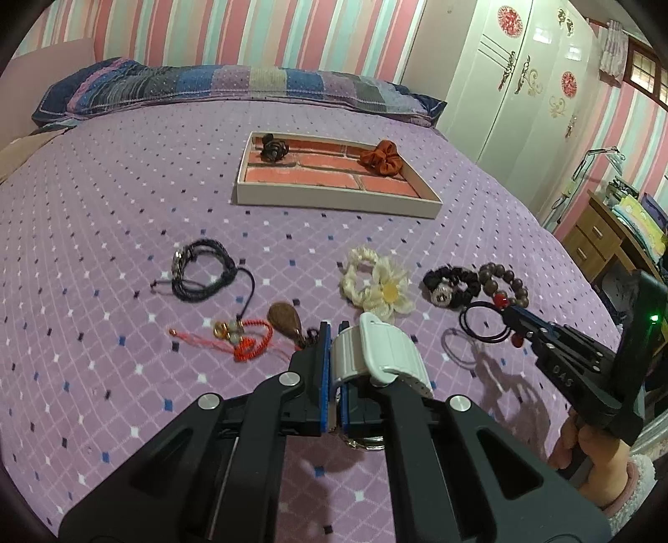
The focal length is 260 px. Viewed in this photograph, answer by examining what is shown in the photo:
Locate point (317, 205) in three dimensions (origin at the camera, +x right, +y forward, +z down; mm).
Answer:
(-22, 363, -87)

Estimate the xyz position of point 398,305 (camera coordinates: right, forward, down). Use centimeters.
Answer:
(6.3, 24.6, 3.8)

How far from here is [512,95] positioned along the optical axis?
40.21 inches

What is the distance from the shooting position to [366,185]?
45.2 cm

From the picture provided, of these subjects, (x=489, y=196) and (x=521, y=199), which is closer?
(x=489, y=196)

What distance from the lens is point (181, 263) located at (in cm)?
21.8

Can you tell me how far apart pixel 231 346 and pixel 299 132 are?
1.915 feet

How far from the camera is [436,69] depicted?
42.56 inches

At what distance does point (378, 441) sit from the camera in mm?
100

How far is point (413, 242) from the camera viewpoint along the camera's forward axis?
1.171 feet

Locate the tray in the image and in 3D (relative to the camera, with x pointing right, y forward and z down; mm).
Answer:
(334,199), at (1, 362, -95)

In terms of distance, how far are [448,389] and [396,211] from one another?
0.283 meters

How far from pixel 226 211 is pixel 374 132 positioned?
0.672 m

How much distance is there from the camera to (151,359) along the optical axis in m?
0.156

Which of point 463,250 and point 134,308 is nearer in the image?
point 134,308

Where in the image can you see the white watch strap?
(384, 351)

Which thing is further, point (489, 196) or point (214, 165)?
point (489, 196)

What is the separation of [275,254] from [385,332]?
0.695ft

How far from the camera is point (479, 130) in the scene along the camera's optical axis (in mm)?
1198
